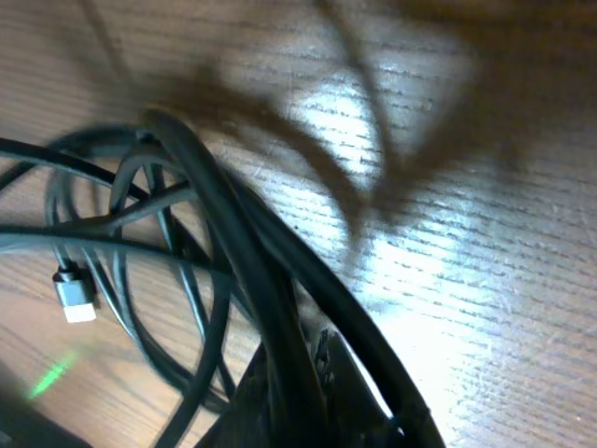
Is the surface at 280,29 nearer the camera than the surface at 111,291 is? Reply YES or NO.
YES
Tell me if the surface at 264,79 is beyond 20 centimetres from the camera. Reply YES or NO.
NO
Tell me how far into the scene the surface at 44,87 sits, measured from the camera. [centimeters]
13.4 centimetres
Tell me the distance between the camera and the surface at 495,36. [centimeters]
7.7 centimetres
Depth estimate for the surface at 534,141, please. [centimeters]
8.4 centimetres
